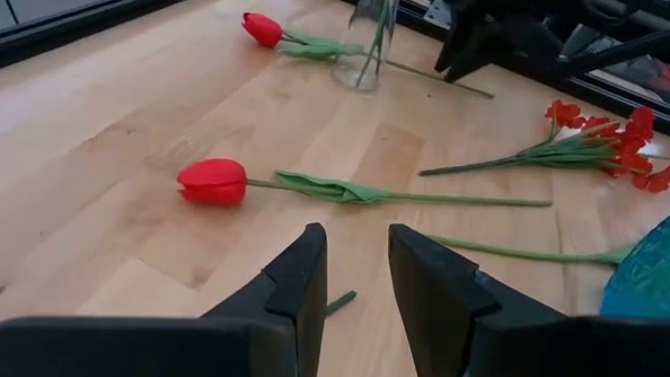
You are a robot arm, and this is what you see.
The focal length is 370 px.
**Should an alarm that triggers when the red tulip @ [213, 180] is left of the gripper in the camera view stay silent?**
no

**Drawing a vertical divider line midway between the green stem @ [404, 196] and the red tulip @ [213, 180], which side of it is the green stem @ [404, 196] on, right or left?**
right

